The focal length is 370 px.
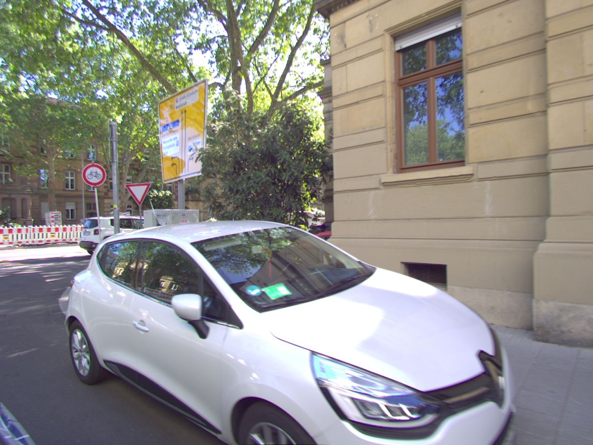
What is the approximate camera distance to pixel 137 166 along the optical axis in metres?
44.7

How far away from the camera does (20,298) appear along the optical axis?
7.45 m

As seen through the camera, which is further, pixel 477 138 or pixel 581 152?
pixel 477 138

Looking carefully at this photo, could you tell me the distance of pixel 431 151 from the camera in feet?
17.6

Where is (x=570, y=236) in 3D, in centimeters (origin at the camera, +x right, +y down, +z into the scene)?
(277, 14, 384)

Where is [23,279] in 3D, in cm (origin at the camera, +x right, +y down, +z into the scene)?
(-729, 148, 967)

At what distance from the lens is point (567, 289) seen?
3777mm

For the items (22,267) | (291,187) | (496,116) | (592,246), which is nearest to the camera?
(592,246)

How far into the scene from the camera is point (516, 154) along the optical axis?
443cm

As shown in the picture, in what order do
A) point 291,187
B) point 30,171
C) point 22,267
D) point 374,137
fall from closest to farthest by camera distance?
point 374,137 < point 291,187 < point 22,267 < point 30,171

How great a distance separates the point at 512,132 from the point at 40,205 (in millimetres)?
48066

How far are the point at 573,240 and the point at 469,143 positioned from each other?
5.70 feet

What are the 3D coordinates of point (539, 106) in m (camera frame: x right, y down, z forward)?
(2.76, -1.28, 4.28)

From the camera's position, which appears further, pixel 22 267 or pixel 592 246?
pixel 22 267

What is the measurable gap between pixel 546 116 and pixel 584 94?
1.56 ft

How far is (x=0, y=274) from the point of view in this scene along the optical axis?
417 inches

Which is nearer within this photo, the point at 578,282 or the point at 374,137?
the point at 578,282

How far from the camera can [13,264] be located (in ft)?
43.2

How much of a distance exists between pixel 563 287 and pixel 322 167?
454cm

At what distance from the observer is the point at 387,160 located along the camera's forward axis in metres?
5.52

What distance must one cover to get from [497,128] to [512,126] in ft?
0.54

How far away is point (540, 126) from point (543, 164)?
417 mm

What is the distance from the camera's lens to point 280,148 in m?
7.04
